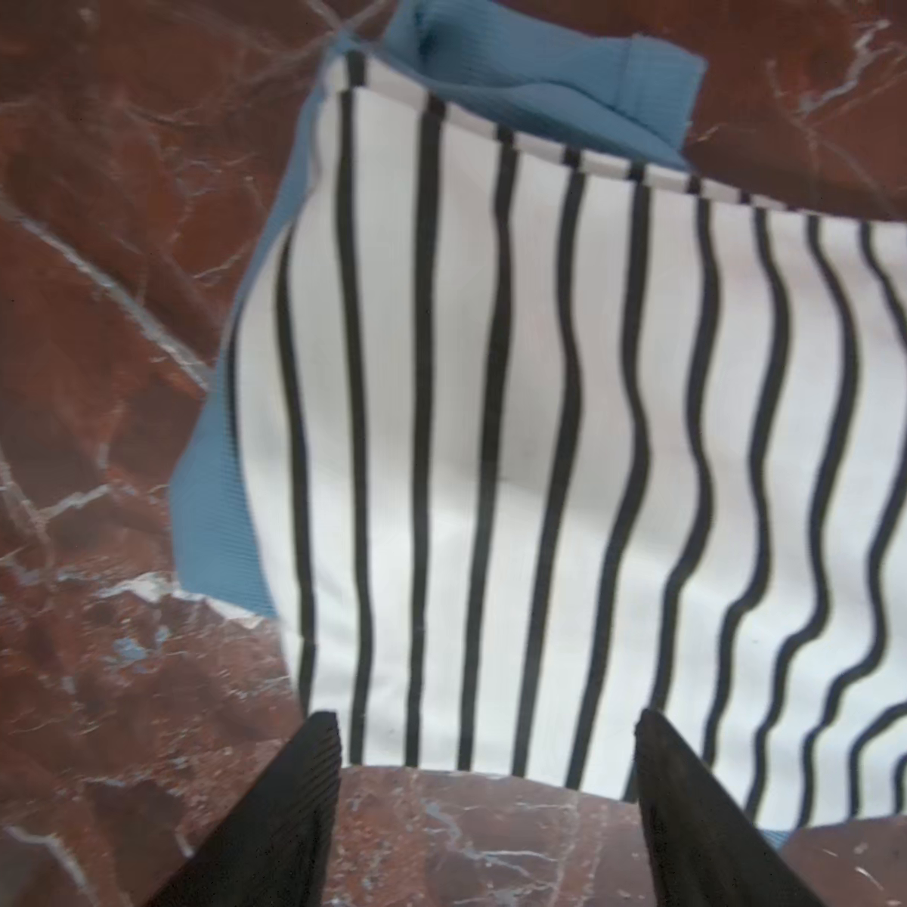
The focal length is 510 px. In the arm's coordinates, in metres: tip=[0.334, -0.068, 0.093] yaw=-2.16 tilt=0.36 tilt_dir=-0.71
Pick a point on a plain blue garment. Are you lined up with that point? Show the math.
Plain blue garment: pixel (516, 87)
Where the gripper would land: (474, 599)
Gap right in the image ≈ 0.013 m
Gap up in the image ≈ 0.139 m
Image right, in the arm's axes = (cos(yaw), sin(yaw)) = (cos(-2.16), sin(-2.16)) = (-0.556, -0.831)
Image up, in the arm's axes = (-sin(yaw), cos(yaw)) = (0.831, -0.556)
Move = gap right * image right + gap up * image up = 0.013 * (-0.556, -0.831) + 0.139 * (0.831, -0.556) = (0.108, -0.088) m
Target = tip + move = (0.334, -0.068) + (0.108, -0.088) = (0.442, -0.156) m
Distance to move = sqrt(0.108^2 + (-0.088)^2) = 0.139 m
Lined up (within 0.02 m)? 0.139 >= 0.02, so no
